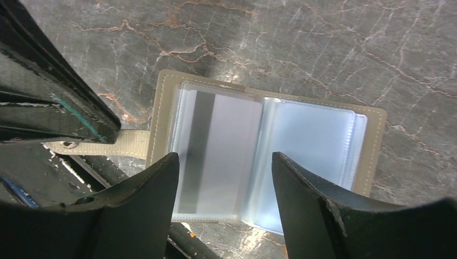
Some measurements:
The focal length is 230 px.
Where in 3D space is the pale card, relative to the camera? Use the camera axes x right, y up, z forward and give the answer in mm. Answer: (-4, -11, 163)
